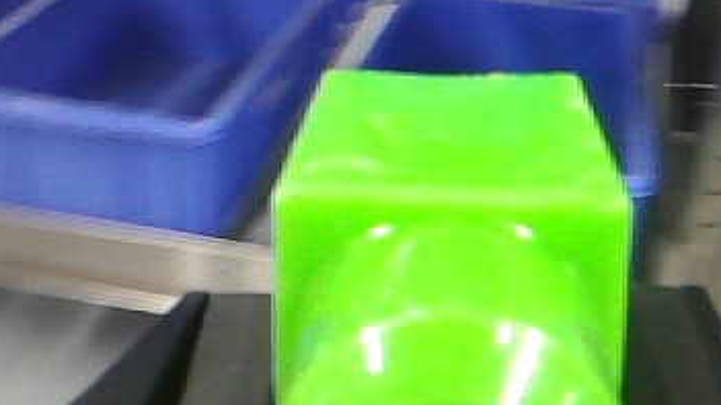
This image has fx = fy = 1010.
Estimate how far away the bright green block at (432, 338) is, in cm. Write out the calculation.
Physical size ≈ 3.6 cm
Endpoints: (274, 338), (625, 338)
Size in pixels = 625 - 274 = 351 px
Depth = focal length * physical size / size in pixels = 1010 * 3.6 / 351 = 10.4 cm
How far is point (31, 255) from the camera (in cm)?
121.3
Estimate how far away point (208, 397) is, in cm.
10.8
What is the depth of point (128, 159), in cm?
111.9
